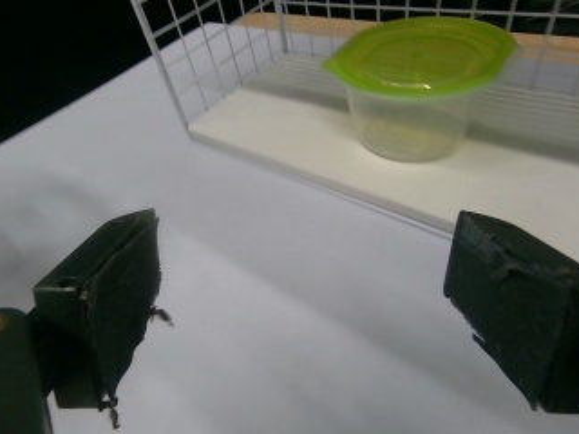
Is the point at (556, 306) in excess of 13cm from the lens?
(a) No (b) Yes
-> a
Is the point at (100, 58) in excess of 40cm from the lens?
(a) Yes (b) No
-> a
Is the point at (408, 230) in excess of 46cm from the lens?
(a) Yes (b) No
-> b
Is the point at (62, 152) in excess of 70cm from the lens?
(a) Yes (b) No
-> b
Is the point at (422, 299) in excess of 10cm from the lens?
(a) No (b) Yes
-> b
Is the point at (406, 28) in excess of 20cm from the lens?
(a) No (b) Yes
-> b
